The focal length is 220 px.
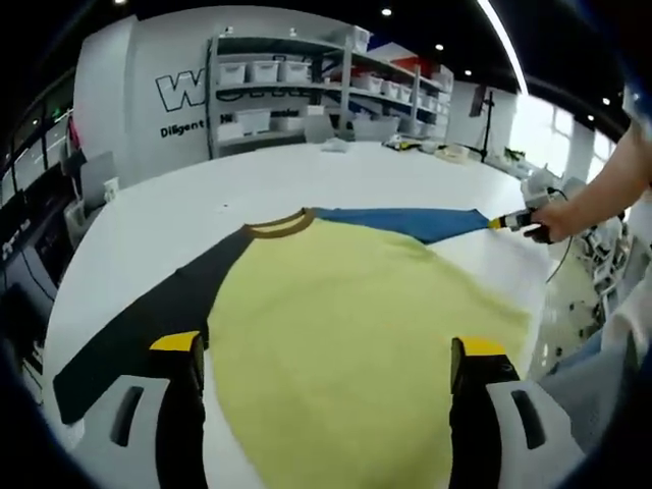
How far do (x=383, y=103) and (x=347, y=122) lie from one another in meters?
1.336

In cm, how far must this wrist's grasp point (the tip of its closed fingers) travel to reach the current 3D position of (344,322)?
10.5

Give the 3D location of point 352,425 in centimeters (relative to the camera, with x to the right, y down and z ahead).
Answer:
(1.9, 15.0, 13.2)

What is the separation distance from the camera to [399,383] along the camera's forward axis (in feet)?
0.537

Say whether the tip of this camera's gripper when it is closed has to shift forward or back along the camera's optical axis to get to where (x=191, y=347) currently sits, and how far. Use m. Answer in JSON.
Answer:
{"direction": "back", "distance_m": 0.045}

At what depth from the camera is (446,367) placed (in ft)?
0.566

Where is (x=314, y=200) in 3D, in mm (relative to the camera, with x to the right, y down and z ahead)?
(-36, -98, 477)

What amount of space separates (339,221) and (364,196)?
0.517 feet

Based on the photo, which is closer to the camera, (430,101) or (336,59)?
(336,59)

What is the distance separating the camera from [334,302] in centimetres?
24.5

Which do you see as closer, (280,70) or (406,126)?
(280,70)

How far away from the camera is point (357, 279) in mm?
276

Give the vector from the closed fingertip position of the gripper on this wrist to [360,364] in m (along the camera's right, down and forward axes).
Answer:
(0.031, 0.064, 0.058)

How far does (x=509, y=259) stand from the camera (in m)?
0.327

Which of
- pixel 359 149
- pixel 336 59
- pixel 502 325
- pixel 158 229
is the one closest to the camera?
pixel 502 325

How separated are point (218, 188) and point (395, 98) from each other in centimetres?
321.3

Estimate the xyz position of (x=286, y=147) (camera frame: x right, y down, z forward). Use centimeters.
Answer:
(-22.7, -50.7, 103.9)

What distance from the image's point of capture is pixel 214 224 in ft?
1.228

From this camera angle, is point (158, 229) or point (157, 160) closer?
point (158, 229)

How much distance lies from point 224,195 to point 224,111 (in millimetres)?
2280

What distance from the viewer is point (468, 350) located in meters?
0.077

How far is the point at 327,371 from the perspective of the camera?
0.175m

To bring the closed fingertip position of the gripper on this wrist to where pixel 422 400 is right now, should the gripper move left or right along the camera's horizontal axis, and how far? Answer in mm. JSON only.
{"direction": "right", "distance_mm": 87}

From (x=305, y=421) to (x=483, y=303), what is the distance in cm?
26.7

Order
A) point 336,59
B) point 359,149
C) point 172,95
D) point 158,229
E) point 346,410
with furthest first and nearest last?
point 336,59 → point 172,95 → point 359,149 → point 158,229 → point 346,410

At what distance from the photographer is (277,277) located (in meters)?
0.269
